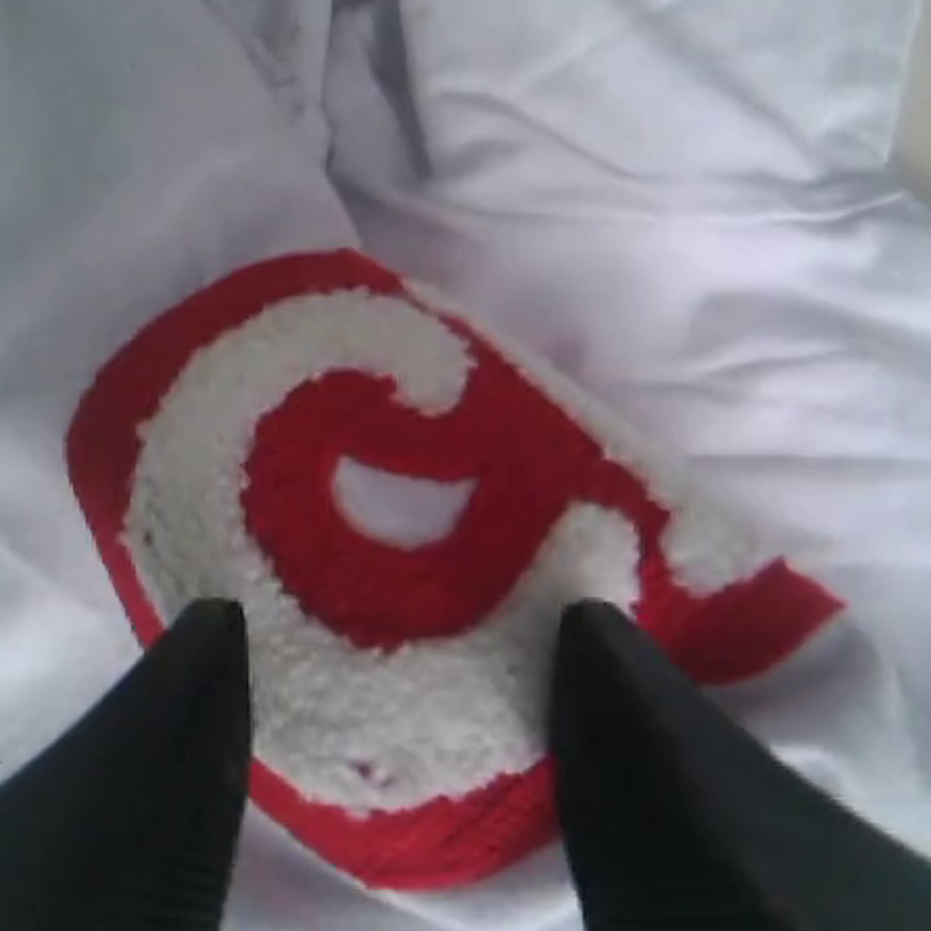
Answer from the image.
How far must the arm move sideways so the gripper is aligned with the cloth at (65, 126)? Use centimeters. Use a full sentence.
In the left-right direction, the cloth at (65, 126) is displaced from the claw by 5.3 centimeters to the left.
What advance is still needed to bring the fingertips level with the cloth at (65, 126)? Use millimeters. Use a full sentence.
In the gripper's forward direction, the gap from the tips to the cloth at (65, 126) measures 72 millimeters.
